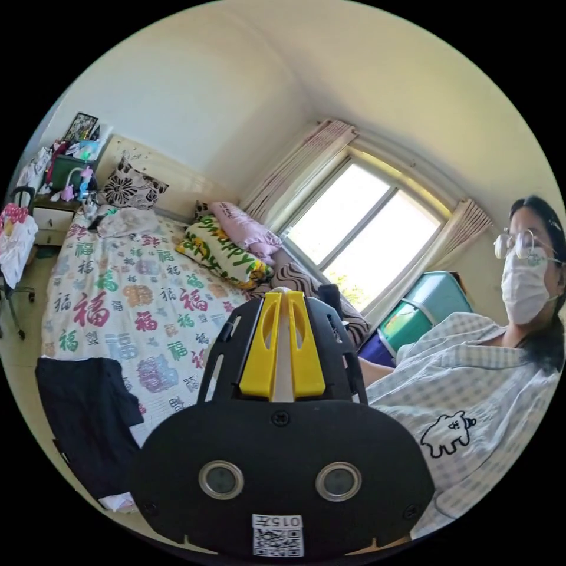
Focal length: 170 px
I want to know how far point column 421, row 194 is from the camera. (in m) 1.482 meters.
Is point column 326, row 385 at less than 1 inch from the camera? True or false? False.
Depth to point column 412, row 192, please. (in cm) 159.6 centimeters.
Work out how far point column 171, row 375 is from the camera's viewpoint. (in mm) 558 millimeters.
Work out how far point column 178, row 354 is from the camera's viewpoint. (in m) 0.663 meters.
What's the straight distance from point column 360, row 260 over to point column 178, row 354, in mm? 2006 millimeters.
